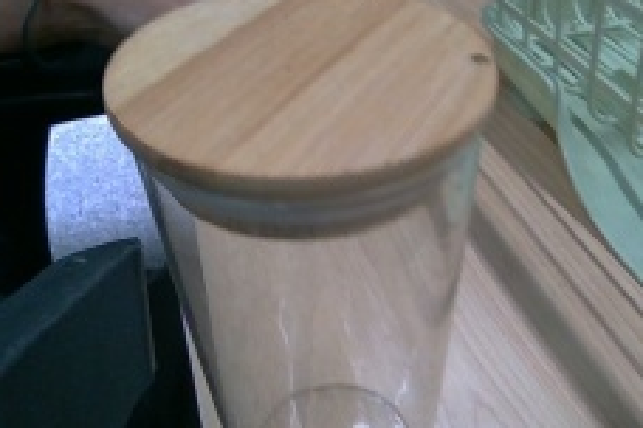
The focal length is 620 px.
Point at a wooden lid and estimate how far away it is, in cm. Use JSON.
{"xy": [300, 85], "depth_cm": 10.2}
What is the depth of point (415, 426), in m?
0.152
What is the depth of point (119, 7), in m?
0.336
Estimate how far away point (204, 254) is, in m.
0.103
